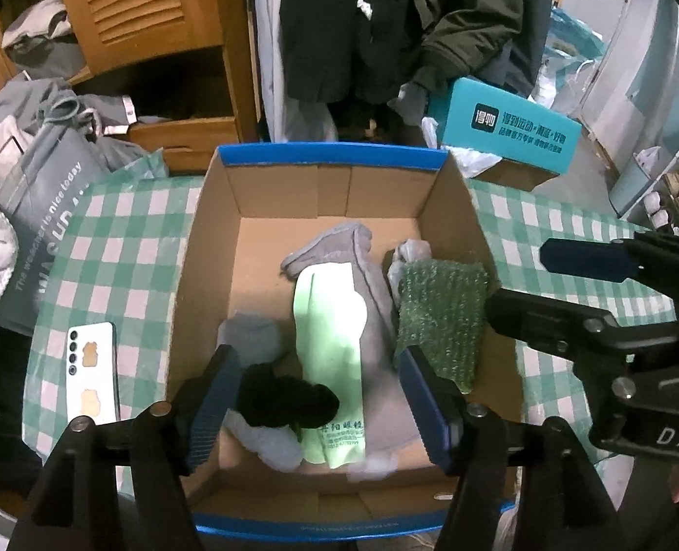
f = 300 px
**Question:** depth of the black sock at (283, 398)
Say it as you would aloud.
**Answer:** twenty-one centimetres

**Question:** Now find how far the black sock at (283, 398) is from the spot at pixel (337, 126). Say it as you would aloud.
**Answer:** seventy-seven centimetres

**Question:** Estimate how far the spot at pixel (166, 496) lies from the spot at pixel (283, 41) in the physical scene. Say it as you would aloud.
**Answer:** sixty-three centimetres

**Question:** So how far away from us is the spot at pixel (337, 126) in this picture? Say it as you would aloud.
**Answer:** seventy-eight centimetres

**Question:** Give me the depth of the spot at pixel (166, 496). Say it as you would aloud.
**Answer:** four centimetres

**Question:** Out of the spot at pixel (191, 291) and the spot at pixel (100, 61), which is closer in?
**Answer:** the spot at pixel (191, 291)

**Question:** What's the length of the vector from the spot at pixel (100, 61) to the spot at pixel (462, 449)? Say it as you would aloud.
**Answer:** eighty-nine centimetres

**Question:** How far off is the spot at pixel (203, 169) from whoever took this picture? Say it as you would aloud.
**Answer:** seventy-eight centimetres

